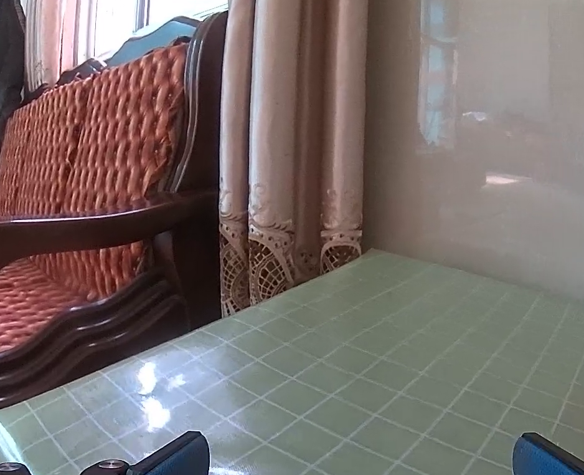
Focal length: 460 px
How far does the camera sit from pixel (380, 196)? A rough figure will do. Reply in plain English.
Depth: 28in.
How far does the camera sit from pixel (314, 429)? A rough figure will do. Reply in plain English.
Depth: 11in.
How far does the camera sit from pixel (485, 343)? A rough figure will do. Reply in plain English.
Depth: 15in.
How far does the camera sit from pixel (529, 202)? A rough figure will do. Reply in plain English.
Depth: 21in.
